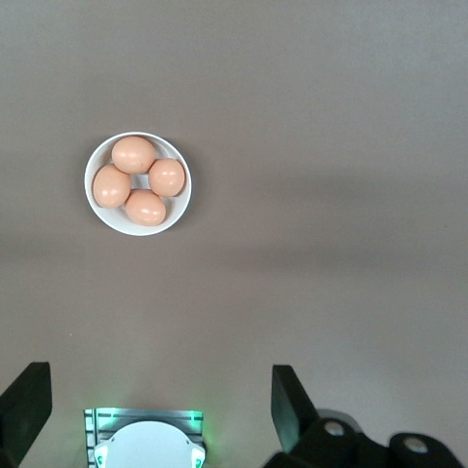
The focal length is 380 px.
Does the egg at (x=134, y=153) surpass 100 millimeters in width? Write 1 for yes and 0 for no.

0

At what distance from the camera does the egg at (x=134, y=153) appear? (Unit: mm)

406 millimeters

